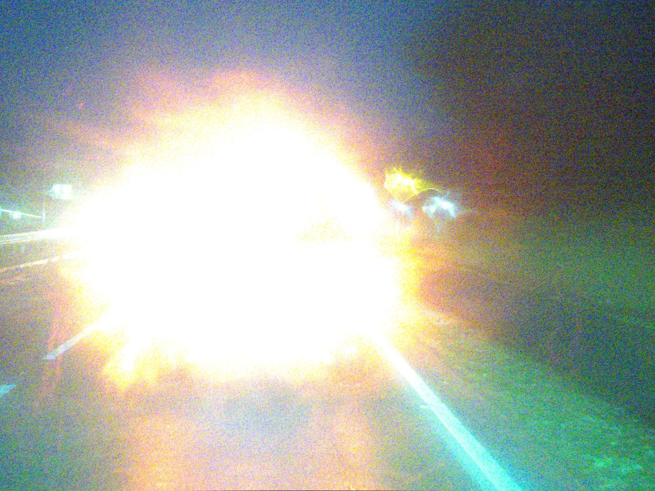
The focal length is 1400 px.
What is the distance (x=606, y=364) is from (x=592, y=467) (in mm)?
5885

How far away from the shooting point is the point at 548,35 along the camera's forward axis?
134 ft

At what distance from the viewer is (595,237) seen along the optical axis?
117ft

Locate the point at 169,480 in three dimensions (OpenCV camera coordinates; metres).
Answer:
(-0.90, 1.34, 8.01)

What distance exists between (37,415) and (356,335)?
100 inches

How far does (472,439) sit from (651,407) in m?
2.01

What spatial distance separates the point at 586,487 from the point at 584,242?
28.5m

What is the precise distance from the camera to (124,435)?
9.59 m

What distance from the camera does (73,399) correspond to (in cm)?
1125

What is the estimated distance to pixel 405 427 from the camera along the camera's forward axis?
1036 centimetres

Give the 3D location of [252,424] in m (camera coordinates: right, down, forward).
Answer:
(-0.58, 1.38, 10.87)

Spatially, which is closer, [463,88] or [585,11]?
[585,11]

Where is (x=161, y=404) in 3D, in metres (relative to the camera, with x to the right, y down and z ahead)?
(-1.33, 1.27, 11.26)

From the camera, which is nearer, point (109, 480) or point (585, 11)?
point (109, 480)

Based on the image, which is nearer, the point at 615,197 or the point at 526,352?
the point at 526,352

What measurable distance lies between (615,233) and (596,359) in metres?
20.6

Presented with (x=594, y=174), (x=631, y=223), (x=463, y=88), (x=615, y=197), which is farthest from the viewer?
(x=463, y=88)

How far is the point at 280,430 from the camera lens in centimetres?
1054

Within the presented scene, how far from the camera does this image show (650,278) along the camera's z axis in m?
26.3

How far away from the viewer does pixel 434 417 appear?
35.3 feet

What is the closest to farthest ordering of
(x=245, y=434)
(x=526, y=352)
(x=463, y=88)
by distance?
1. (x=245, y=434)
2. (x=526, y=352)
3. (x=463, y=88)

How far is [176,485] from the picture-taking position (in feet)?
26.0

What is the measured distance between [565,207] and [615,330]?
76.9 feet
